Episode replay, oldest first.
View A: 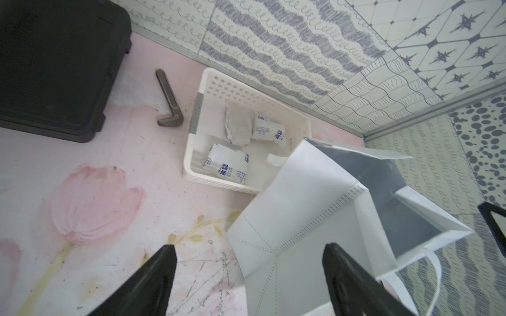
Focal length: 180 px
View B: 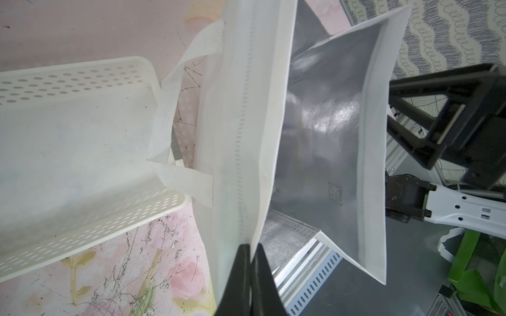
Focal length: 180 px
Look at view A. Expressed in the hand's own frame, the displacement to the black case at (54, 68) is 26.3 cm to the left, 7.6 cm up and 20.0 cm forward.
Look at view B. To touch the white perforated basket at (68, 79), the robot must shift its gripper 25.0 cm to the left, 6.3 cm up and 19.9 cm forward.
